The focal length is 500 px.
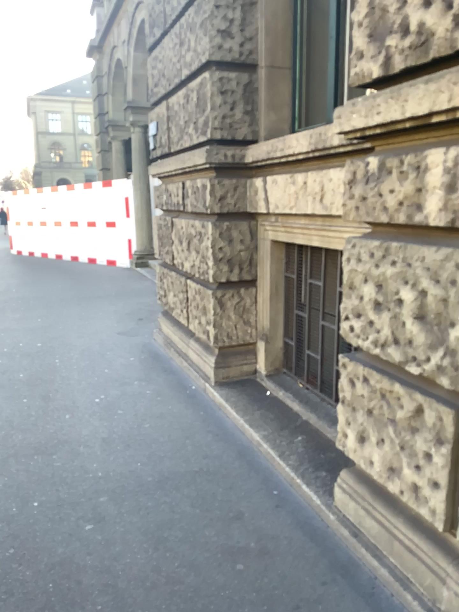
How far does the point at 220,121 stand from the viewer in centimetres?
357

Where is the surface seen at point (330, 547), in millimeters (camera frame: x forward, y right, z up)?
(2131, 432, -1057)

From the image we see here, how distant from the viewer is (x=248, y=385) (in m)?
3.80

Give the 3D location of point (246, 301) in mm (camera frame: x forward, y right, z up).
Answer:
(3793, 134, -15)

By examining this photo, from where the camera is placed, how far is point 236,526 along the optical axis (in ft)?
7.58

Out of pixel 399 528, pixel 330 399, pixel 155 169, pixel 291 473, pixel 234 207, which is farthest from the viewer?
pixel 155 169

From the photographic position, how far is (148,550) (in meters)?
2.18

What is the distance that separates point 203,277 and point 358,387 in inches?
80.3

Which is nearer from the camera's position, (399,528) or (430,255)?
(430,255)

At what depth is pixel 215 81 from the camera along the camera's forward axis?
356 centimetres

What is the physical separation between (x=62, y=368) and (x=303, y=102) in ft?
10.0

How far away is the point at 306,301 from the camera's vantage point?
340 cm

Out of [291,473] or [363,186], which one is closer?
[363,186]

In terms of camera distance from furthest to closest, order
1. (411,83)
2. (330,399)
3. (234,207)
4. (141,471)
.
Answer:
1. (234,207)
2. (330,399)
3. (141,471)
4. (411,83)

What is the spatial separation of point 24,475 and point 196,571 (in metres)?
1.29

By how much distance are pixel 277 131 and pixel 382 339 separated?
221 centimetres

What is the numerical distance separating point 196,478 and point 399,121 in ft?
6.65

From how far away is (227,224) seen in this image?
3.73 metres

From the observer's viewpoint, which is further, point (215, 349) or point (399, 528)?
point (215, 349)

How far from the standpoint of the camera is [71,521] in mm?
2404

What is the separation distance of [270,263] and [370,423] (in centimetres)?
180

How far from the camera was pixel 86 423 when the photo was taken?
3.45 meters

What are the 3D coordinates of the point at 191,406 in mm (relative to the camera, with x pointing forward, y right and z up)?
(3672, -274, -786)
